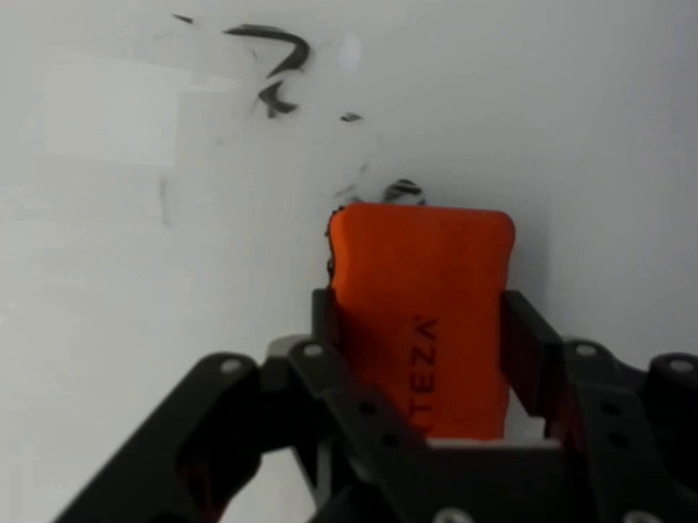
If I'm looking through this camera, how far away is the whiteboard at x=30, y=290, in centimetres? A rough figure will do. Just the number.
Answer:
15
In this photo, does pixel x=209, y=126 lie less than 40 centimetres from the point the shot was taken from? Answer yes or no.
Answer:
yes
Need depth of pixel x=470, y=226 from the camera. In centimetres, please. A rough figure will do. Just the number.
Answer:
16
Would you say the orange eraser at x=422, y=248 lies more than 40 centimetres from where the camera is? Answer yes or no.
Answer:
no
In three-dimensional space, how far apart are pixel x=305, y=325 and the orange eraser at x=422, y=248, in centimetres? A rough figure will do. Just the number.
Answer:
5
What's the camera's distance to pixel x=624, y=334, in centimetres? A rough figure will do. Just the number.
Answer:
20
